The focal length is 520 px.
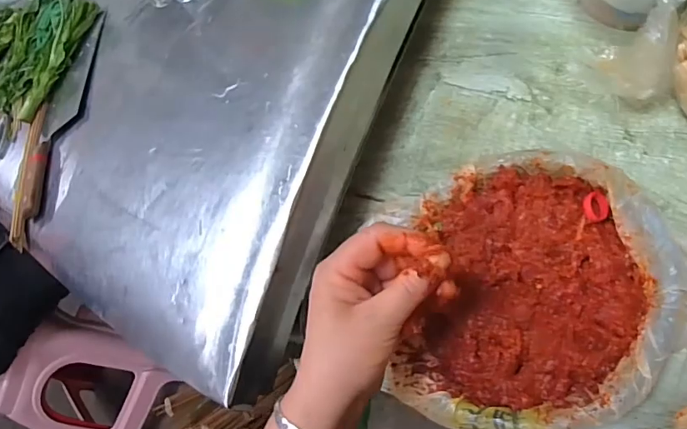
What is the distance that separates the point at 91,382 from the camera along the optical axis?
4.571 feet

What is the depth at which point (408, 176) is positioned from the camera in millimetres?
488

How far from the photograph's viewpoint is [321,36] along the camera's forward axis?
0.450 metres

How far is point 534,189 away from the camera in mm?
362

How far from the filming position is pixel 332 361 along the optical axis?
296mm

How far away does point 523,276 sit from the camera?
0.361 metres

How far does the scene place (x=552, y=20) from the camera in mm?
472

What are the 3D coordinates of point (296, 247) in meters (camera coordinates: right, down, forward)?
(-0.037, 0.026, 0.405)

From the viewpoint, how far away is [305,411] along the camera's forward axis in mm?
298

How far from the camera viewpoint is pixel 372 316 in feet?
0.975

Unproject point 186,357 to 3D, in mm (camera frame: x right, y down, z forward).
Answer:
(-131, 114, 393)
